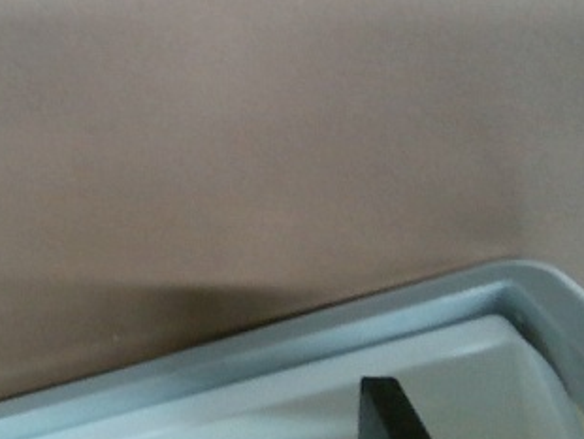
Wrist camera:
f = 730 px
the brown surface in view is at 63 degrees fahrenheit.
need distance the spot at 117,328 to the point at 562,315
Give it in mm. Tell me briefly.

Straight line: 118 mm.

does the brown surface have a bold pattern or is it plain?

plain, no bold pattern

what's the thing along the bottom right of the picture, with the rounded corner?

a pale grey plastic tray or bin

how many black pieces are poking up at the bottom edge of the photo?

there's just one black piece.

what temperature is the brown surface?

63 degrees fahrenheit

What's the distance from my viewpoint to the point at 562,315, in mm? Tell me briefly.

Roughly 193 mm.

Looking at this photo, is the spot at 121,8 farther from the camera than the spot at 117,328? Return a boolean.

false

